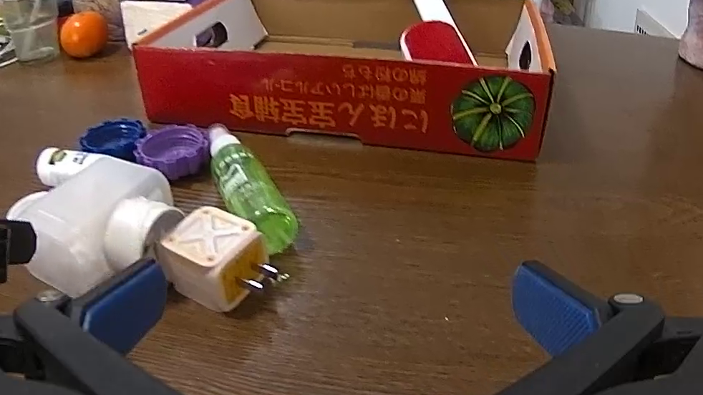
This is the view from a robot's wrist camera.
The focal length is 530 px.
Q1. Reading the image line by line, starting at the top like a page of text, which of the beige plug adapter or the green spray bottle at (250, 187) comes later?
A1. The beige plug adapter.

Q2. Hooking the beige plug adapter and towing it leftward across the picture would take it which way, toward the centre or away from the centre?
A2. Away from the centre.

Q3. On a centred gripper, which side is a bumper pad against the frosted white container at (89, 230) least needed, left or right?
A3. Right.

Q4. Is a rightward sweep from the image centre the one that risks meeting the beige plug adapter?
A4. No.

